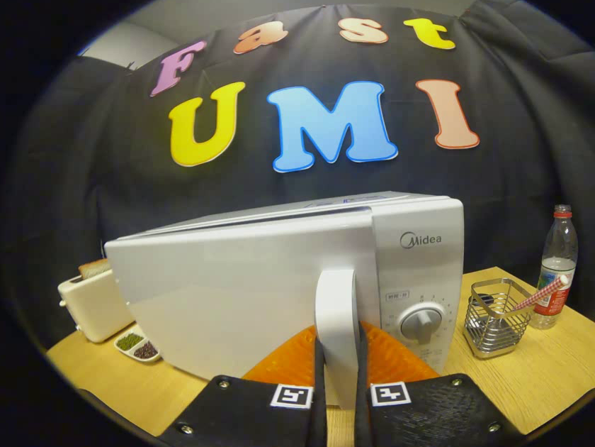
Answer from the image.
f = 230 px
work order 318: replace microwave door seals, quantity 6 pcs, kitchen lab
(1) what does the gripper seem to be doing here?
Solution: pulling on the microwave door handle
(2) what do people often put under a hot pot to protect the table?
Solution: a trivet
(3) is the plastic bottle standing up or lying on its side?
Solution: the bottle is standing upright.
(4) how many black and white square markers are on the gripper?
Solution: two
(5) i need the depth for the single microwave @ [305, 281]
Solution: From where the picture was taken, the single microwave @ [305, 281] is about 5.8 inches away.
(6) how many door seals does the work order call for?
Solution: it calls for 6 pcs.
